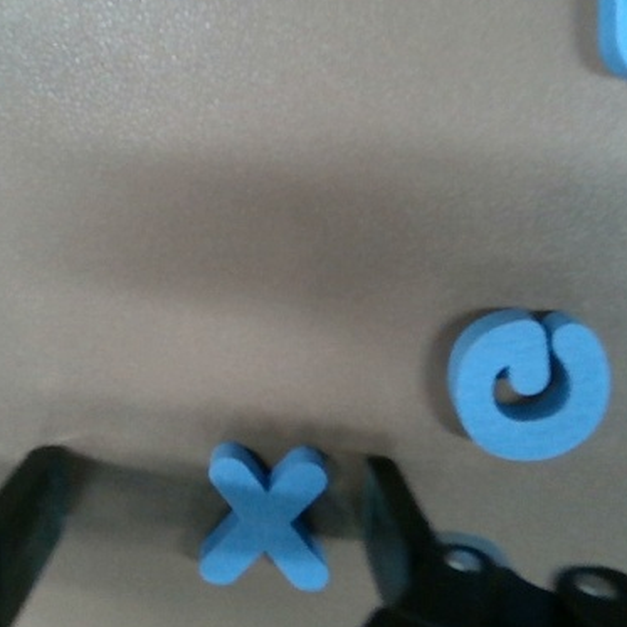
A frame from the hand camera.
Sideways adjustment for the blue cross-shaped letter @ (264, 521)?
Right 1.3 cm

